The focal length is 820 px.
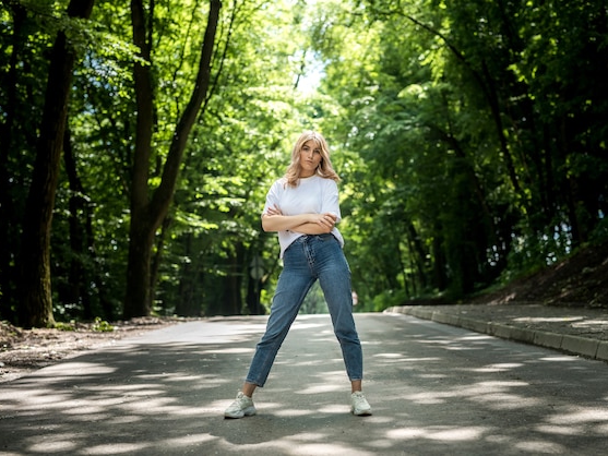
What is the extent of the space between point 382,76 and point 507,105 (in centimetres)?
681

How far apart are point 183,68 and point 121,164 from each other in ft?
11.3

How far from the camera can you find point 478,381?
7331 mm

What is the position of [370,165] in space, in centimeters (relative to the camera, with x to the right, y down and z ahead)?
(250, -236, 3092)

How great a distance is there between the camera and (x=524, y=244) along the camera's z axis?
25.7 metres

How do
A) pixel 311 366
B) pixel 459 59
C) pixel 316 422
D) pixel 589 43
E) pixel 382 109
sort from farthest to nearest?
pixel 382 109, pixel 459 59, pixel 589 43, pixel 311 366, pixel 316 422

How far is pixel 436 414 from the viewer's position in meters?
5.74

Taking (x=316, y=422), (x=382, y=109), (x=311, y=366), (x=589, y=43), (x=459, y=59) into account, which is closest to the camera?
(x=316, y=422)

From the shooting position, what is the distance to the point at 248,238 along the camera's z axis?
33.4 m

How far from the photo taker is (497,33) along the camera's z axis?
79.0ft

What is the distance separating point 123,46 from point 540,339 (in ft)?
25.2

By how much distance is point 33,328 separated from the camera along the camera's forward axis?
1384cm

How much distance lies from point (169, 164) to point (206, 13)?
20.7 feet

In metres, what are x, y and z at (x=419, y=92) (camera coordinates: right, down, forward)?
(3.96, -4.65, 28.13)

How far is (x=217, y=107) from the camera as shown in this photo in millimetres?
25985

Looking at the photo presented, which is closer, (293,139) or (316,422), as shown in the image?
(316,422)

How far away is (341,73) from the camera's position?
3255 cm

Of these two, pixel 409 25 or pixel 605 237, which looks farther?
pixel 409 25

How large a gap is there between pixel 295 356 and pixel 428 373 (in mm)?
2539

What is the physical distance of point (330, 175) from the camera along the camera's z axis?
19.8 ft

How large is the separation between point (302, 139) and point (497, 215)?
26396mm

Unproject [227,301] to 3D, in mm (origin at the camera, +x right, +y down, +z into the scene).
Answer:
(-3832, 3695, 41305)

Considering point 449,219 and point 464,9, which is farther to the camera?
point 449,219
